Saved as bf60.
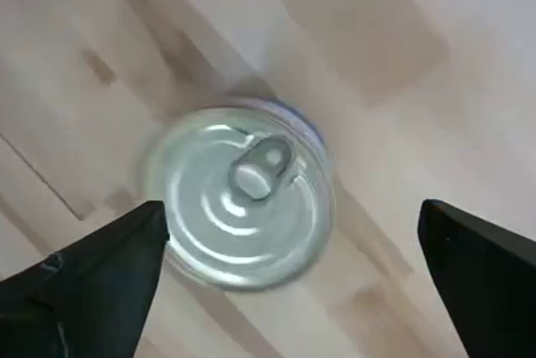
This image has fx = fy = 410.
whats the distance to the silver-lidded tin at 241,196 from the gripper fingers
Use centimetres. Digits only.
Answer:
10
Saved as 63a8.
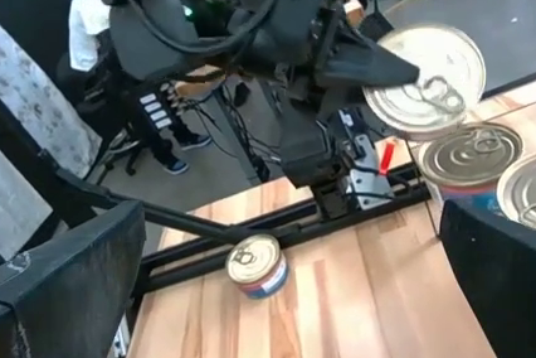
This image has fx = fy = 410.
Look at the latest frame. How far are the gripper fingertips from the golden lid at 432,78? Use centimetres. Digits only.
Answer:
24
